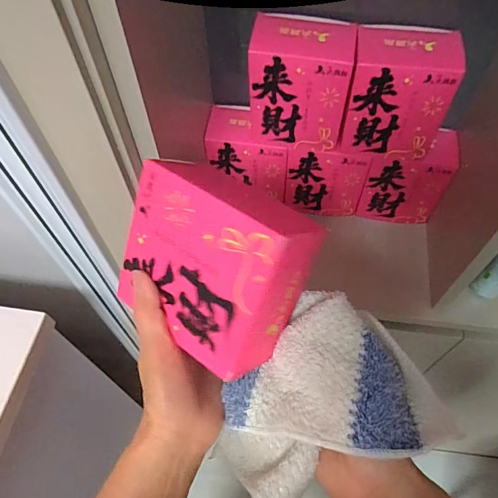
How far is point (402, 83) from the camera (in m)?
0.413
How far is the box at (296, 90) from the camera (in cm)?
44.7
